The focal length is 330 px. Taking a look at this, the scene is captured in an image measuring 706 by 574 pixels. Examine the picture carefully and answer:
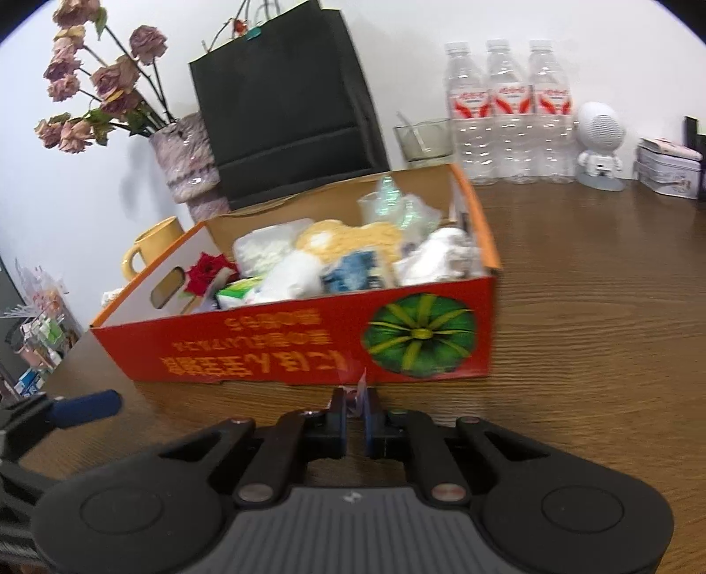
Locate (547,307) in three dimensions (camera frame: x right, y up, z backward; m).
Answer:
(0.140, 0.007, -0.209)

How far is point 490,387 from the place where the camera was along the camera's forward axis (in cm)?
17.3

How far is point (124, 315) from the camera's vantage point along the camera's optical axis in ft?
0.892

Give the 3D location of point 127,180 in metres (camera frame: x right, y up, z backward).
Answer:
(-0.600, 0.364, -0.657)

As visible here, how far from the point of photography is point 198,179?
19.15 inches

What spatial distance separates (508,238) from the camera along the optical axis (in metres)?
0.300

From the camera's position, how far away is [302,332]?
0.176 metres

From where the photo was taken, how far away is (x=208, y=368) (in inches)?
8.63

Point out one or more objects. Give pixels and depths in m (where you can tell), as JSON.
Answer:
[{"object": "tin", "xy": [666, 170]}, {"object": "small clear wrapper", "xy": [360, 389]}, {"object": "black bag", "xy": [287, 102], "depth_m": 0.376}]

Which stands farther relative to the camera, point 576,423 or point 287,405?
point 287,405

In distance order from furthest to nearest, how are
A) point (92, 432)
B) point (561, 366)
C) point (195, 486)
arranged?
point (92, 432) → point (561, 366) → point (195, 486)

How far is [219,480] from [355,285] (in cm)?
16.8

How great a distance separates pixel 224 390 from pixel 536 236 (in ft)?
1.052

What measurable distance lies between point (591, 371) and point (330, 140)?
0.402 m

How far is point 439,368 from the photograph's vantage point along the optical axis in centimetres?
17.8

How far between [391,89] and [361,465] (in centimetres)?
51.4

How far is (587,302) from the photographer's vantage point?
0.659ft

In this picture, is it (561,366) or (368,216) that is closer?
(561,366)
